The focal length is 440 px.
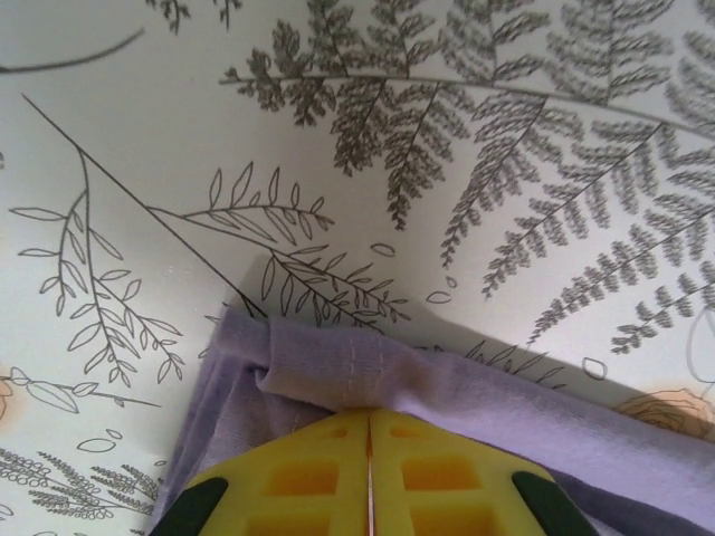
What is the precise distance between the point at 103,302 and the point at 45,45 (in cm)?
4.7

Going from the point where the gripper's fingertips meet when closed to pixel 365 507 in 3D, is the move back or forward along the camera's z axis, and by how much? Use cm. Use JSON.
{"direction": "back", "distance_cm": 3.4}

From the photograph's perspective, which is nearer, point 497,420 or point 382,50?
point 382,50

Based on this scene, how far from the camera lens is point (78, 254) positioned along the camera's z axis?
0.083 metres

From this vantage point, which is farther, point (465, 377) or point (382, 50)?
point (465, 377)

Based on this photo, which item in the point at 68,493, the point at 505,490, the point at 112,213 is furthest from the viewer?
the point at 68,493

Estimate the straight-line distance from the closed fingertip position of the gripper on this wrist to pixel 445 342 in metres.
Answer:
0.025

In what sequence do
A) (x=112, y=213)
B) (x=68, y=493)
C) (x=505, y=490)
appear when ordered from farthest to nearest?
(x=68, y=493) > (x=112, y=213) > (x=505, y=490)

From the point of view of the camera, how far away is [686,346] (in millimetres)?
105

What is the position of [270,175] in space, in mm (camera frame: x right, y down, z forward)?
(-16, -17, 78)

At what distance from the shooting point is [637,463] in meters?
0.104

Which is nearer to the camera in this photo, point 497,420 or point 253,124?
point 253,124

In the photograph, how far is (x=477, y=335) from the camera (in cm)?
9.9

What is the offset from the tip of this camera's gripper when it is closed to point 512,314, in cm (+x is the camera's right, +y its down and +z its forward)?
(3.2, -2.4, 0.3)

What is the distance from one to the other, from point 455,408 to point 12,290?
92 millimetres

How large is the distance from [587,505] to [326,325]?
3.42 inches

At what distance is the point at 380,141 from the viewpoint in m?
0.077

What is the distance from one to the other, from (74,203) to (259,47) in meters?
0.044

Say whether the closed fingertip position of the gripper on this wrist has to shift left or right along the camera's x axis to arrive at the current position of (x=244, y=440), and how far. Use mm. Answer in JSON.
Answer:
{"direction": "left", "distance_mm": 26}

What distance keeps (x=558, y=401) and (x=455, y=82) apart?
7.4 cm

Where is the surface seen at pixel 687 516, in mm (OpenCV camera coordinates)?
(89, 67, 117)

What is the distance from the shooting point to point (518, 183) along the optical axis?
0.083 m

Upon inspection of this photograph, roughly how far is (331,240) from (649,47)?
65 millimetres

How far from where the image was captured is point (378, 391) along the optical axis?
3.42 inches

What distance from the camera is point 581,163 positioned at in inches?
3.21

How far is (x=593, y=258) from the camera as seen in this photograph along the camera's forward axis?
92 millimetres

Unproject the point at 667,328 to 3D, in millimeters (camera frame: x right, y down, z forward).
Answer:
(72, 14, 102)
